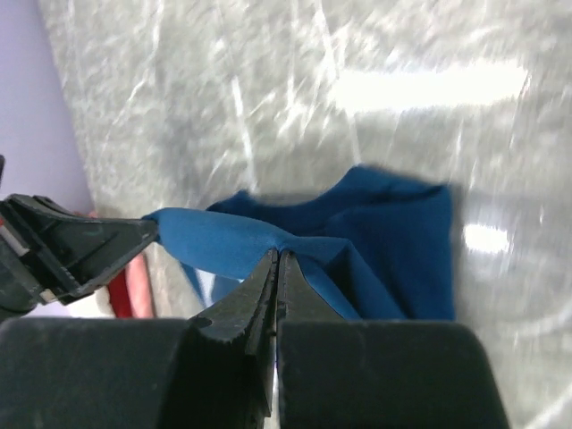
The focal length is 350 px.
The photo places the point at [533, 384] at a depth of 19 cm.
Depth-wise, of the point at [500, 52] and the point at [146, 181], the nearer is the point at [500, 52].
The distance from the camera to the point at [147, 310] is 57 cm.
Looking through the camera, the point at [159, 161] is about 42 cm away.
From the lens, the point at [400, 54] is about 19 cm away.
